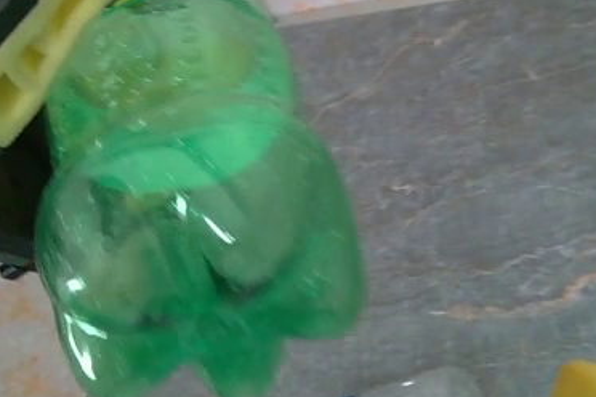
If this photo were printed as a transparency, would the green bottle at (196,239) appear on the left or right when viewed face-up?
Left
Which half of the photo could you skip when looking for the green bottle at (196,239), left or right?
Right
